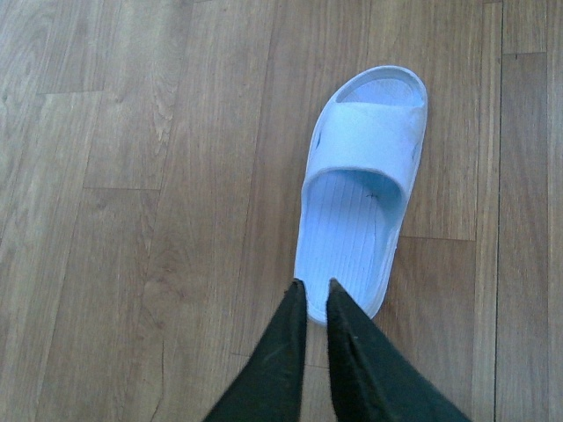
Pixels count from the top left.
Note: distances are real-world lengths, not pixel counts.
Measured point to point, point x=140, y=287 and point x=272, y=377 are thirty-two centimetres apart.
Along the depth axis, point x=92, y=82 lies beyond point x=272, y=377 by thirty-six centimetres.
From where the picture was taken, point x=248, y=274 is about thirty-two centimetres away.
Depth-wise, of point x=449, y=120 and point x=164, y=77, the nearer is point x=449, y=120.
As far as I can tell, point x=140, y=287 is thirty-five centimetres from the camera.
